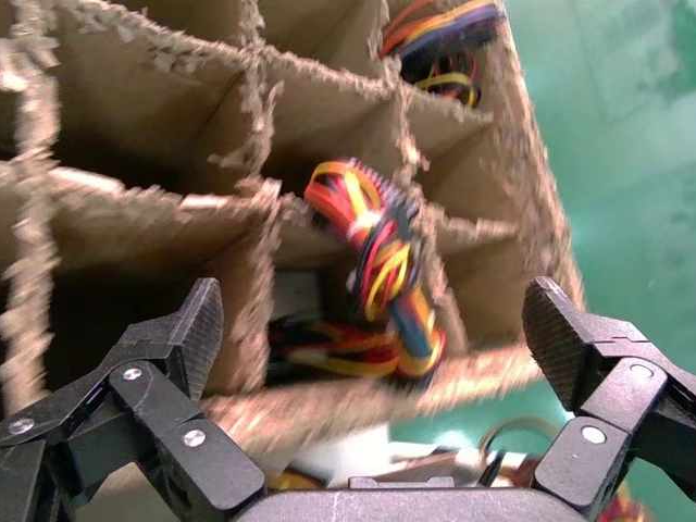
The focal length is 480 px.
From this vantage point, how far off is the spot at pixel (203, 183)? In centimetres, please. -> Its depth is about 26.5 centimetres.
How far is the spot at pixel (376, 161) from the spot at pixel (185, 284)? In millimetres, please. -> Roughly 135 millimetres in a straight line.
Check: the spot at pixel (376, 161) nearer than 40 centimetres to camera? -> Yes
